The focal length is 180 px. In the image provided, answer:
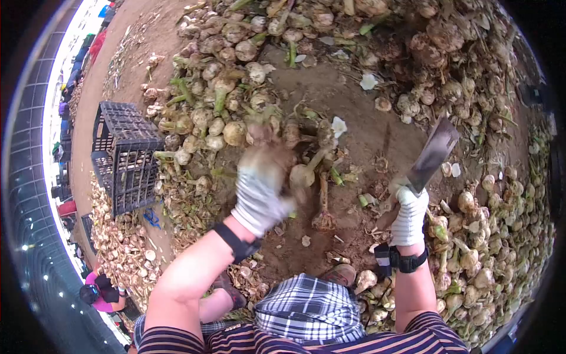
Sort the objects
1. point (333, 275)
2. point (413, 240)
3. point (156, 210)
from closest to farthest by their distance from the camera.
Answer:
point (413, 240), point (333, 275), point (156, 210)

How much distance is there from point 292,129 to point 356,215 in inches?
9.77

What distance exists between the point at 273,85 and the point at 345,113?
19.1 centimetres

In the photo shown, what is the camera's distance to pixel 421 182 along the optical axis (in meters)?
0.230

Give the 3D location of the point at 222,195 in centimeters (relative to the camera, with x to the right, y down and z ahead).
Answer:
(-18.5, 3.8, 51.5)

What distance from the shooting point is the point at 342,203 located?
0.414m

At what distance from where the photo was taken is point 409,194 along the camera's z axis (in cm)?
23.7

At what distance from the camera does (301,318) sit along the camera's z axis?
15.8cm

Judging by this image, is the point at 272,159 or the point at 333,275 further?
the point at 333,275

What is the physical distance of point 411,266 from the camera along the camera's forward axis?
23.3 centimetres

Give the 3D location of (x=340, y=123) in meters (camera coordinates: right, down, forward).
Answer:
(0.121, -0.128, 0.373)

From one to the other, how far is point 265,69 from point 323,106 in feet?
0.579

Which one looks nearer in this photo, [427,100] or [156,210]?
[427,100]

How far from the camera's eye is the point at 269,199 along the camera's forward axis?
0.275 meters

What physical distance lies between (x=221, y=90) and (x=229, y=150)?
0.576 ft

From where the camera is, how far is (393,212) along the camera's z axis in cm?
28.6

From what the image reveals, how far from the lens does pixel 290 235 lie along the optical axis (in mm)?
466

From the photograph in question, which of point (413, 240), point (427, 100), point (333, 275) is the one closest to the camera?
point (413, 240)

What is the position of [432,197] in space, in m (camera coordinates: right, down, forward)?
(0.362, 0.038, 0.335)

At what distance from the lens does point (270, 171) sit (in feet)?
0.875

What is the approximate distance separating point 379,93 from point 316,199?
296 millimetres

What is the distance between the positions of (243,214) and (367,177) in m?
0.280
